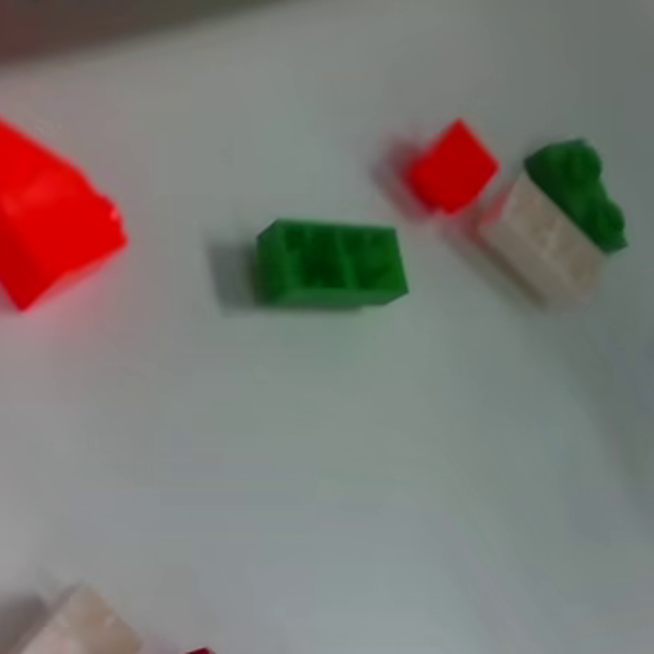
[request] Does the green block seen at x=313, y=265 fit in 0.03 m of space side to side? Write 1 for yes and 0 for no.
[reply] 1
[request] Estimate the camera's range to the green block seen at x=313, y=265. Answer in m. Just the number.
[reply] 0.250
